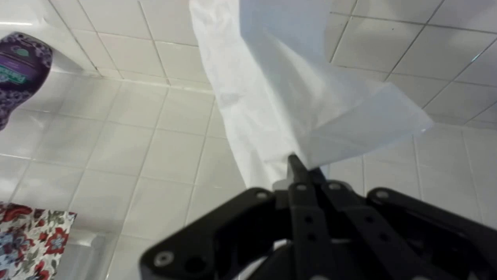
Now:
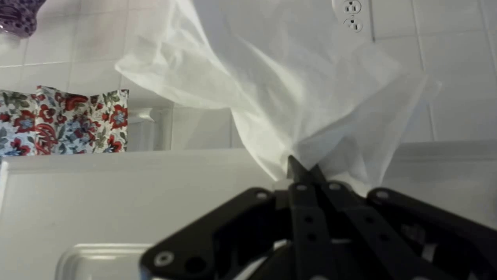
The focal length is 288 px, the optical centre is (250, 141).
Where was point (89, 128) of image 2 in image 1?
[22, 245]
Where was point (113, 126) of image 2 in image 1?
[47, 251]
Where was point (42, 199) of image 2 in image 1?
out of view
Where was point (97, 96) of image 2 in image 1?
[42, 211]
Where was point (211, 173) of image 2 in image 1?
out of view
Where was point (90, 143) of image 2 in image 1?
[16, 263]
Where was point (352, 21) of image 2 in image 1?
hidden
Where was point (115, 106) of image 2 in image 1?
[57, 229]
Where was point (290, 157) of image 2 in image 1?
moved
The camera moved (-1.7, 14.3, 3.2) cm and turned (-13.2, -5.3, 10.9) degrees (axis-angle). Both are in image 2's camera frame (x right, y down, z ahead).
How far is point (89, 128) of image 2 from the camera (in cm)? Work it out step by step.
Same point in image 1: (22, 245)
Lens distortion: small
Without the rotation = (22, 245) rotated by (13.2, 5.3, -10.9) degrees = (90, 204)
Shift in y = 204 - 128 = 76 px
Pixels from centre = 204 - 141 = 63 px
Depth = (focal length · move down - pixels from centre · move ahead) / shift = (288 · 14.3 - 63 · 3.2) / 76 = (4118.4 - 201.6) / 76 = 3916.8 / 76 = 51.5 cm
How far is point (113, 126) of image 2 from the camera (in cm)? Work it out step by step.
Same point in image 1: (47, 251)
Lens distortion: small
Without the rotation = (47, 251) rotated by (13.2, 5.3, -10.9) degrees = (112, 206)
Shift in y = 206 - 126 = 80 px
Pixels from centre = 206 - 141 = 65 px
Depth = (focal length · move down - pixels from centre · move ahead) / shift = (288 · 14.3 - 65 · 3.2) / 80 = (4118.4 - 208) / 80 = 3910.4 / 80 = 48.9 cm
